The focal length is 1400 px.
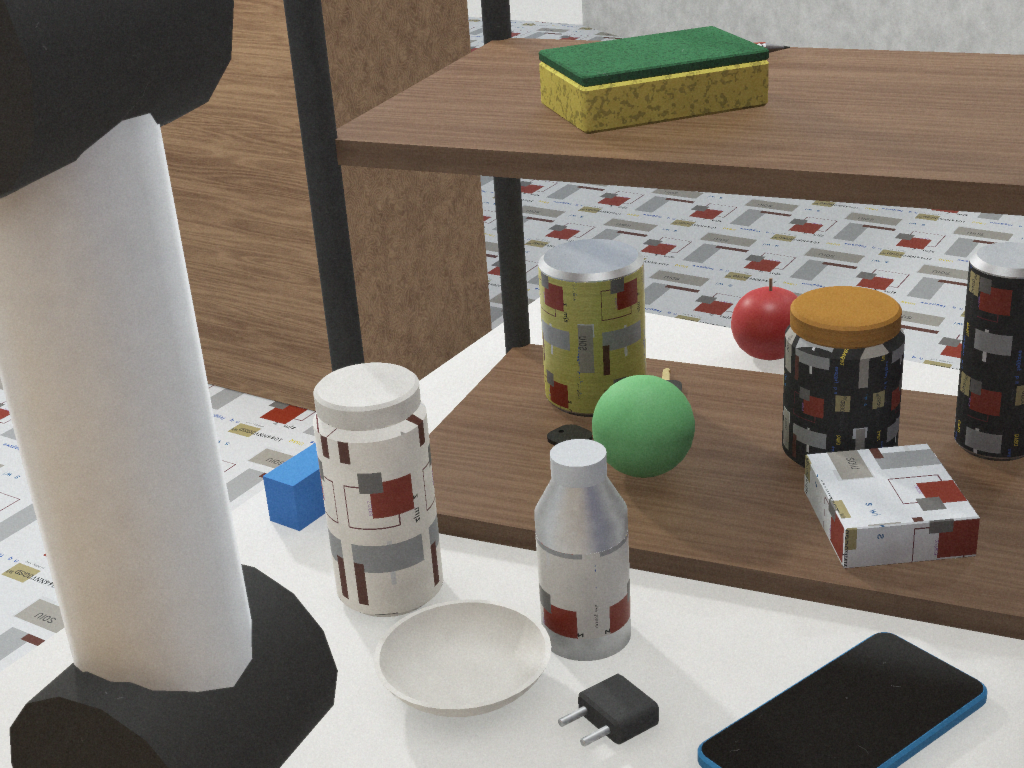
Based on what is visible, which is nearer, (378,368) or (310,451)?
(378,368)

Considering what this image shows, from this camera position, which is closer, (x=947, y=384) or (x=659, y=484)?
(x=659, y=484)

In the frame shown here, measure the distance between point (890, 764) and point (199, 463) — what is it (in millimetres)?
405

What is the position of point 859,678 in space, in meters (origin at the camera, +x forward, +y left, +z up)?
(0.733, -0.182, -0.154)

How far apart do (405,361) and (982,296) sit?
209.2 centimetres

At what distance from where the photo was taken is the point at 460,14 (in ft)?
9.271

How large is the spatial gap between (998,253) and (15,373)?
0.653 m

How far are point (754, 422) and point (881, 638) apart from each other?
244 mm

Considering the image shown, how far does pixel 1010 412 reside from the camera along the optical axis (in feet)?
2.912

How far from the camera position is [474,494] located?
91.2 cm

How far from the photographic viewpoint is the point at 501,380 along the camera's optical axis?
41.73 inches

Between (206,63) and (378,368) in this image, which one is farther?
(378,368)

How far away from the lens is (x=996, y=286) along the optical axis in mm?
856

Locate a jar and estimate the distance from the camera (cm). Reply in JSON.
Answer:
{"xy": [378, 488], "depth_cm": 77.6}

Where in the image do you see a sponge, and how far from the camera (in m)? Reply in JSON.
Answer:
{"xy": [653, 78], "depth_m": 0.778}

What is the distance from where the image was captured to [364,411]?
0.758 meters

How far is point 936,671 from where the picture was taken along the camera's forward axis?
0.734 metres

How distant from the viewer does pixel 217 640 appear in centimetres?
45.0

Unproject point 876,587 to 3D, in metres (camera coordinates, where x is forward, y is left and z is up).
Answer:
(0.792, -0.206, -0.115)
